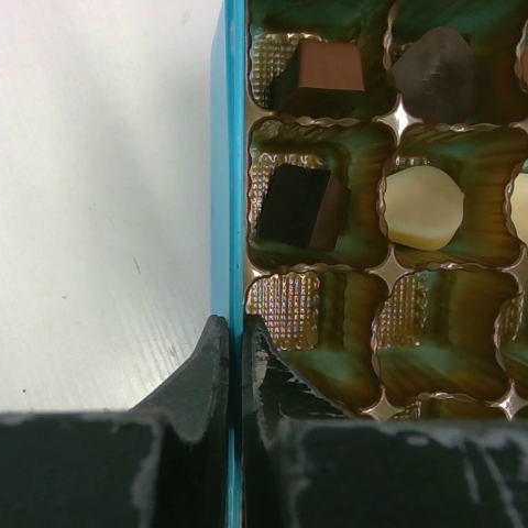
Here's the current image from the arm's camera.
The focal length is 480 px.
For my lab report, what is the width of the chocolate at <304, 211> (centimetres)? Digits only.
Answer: 3.3
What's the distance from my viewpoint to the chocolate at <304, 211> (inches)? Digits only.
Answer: 7.0
